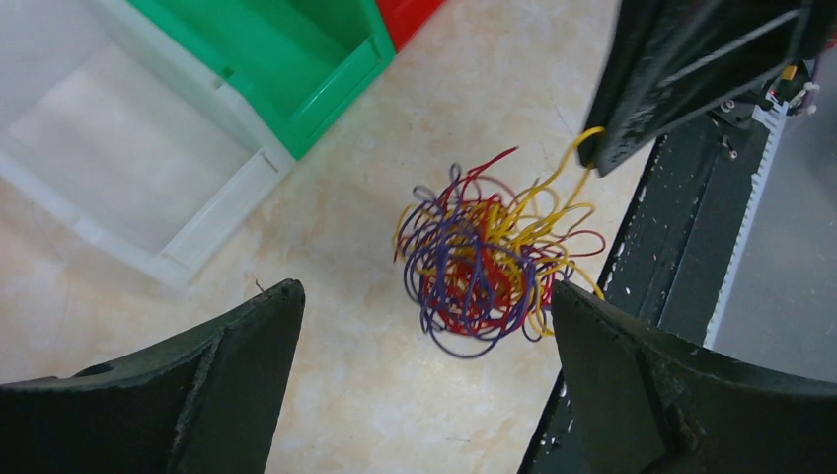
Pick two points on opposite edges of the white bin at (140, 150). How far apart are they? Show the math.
Actual size ≈ 12.1 cm
Opposite edges: (46, 208), (177, 44)
Size in pixels = √((177 - 46)² + (208 - 44)²) = 210 px
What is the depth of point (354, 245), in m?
0.347
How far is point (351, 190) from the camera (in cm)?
35.3
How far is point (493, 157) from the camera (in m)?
0.387
